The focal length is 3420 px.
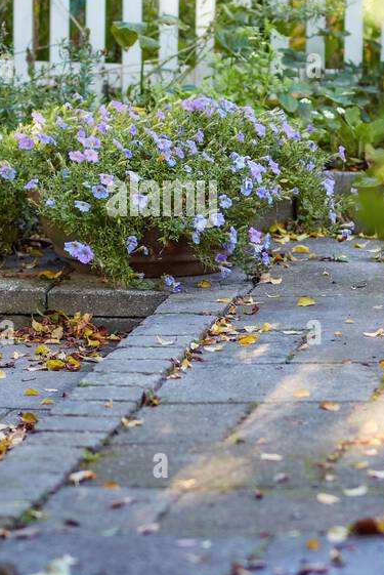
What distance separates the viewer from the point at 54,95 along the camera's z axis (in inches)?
546

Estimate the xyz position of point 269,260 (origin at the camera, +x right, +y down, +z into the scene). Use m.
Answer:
(0.28, -0.10, 12.46)

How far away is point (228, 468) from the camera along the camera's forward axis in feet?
27.0

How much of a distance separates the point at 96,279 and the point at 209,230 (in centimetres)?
46

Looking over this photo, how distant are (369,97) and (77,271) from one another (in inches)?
130

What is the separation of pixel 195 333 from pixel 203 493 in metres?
2.70

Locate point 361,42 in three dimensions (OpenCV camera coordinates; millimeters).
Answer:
(757, -1090, 15207)

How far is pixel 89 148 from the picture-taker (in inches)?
458

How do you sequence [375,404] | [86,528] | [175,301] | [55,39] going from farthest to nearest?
[55,39] → [175,301] → [375,404] → [86,528]

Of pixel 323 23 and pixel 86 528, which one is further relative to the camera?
pixel 323 23

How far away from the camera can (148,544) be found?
726 centimetres

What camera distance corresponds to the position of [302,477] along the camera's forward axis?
8055mm

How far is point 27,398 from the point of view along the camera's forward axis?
33.2ft

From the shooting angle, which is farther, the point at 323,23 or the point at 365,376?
the point at 323,23

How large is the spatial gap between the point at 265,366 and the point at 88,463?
1660 millimetres

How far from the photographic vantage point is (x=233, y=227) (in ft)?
39.5

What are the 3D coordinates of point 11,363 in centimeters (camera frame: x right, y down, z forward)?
(-58, 24, 1101)

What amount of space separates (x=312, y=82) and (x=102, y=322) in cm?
340

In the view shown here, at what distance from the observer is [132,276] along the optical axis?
1166cm

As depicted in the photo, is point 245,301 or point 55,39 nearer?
point 245,301

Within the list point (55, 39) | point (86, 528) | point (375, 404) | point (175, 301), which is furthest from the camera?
point (55, 39)

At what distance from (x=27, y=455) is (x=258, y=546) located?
1.34 meters

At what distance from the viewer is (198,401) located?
9.33 metres
